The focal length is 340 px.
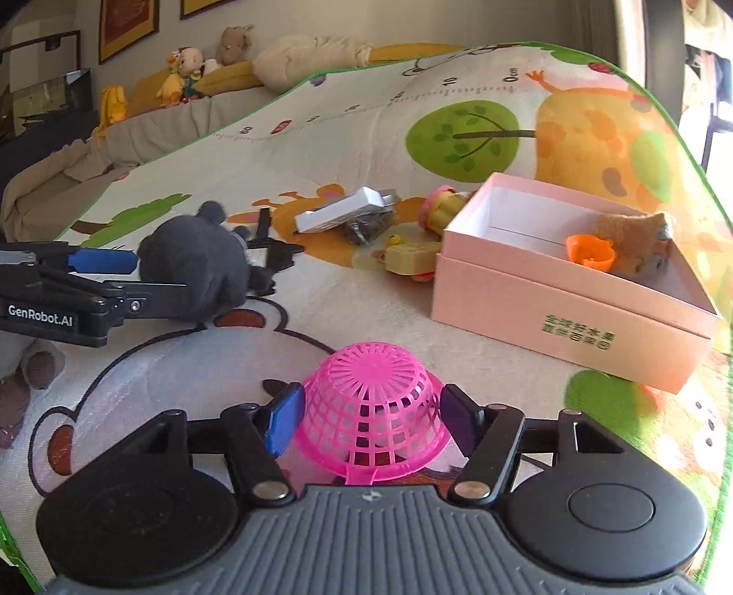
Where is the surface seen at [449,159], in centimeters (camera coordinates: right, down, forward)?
(10.7, -20.0, 42.4)

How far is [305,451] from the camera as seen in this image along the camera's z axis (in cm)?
12.5

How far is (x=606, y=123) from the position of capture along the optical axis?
32.4 centimetres

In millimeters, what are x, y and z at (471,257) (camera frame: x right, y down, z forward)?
(61, -30, 199)

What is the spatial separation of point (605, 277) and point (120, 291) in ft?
0.816

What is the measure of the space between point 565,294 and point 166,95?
1.784 metres

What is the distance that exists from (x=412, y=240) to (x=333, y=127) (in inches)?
13.49

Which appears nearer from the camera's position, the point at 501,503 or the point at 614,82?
the point at 501,503

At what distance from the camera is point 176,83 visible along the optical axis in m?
1.141

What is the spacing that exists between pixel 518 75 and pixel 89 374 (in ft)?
2.065

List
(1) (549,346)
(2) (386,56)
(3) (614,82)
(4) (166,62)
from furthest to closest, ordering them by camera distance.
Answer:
1. (4) (166,62)
2. (2) (386,56)
3. (3) (614,82)
4. (1) (549,346)

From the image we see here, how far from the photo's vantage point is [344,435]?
117mm

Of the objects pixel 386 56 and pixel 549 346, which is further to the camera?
pixel 386 56

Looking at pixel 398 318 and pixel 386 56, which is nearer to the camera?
pixel 398 318

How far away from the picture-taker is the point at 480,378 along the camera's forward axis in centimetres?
19.4

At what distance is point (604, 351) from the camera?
0.181m

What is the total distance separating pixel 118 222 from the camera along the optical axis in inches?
17.40

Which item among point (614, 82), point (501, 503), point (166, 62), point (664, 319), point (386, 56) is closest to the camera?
point (501, 503)

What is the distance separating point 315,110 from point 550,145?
526mm

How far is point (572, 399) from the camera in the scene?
17.6 centimetres

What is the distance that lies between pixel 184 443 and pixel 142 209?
22.64 inches

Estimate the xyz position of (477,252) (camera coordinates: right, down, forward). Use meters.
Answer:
(0.063, -0.033, 0.196)

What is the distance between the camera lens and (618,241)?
26.6 cm
